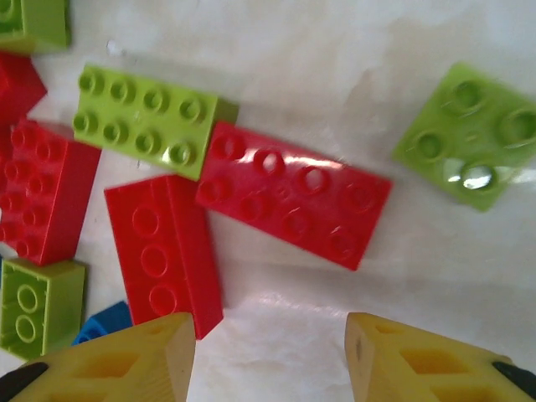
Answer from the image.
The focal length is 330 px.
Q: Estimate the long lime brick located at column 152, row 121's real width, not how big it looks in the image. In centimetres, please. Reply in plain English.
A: Width-wise, the long lime brick located at column 152, row 121 comes in at 3.0 centimetres.
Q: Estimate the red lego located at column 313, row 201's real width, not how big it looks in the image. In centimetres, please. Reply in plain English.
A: Width-wise, the red lego located at column 313, row 201 comes in at 3.1 centimetres.
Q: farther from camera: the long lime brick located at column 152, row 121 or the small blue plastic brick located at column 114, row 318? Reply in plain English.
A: Out of the long lime brick located at column 152, row 121 and the small blue plastic brick located at column 114, row 318, the one further from the camera is the small blue plastic brick.
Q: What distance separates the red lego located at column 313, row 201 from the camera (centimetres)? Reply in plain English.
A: The camera sees the red lego located at column 313, row 201 at a depth of 10.8 centimetres.
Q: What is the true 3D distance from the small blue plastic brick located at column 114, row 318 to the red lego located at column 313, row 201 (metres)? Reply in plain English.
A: Taking depth into account, the small blue plastic brick located at column 114, row 318 and the red lego located at column 313, row 201 are 0.112 metres apart.
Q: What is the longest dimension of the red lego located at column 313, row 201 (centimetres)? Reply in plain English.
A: Judging from the image, the red lego located at column 313, row 201 is about 6.2 centimetres long.
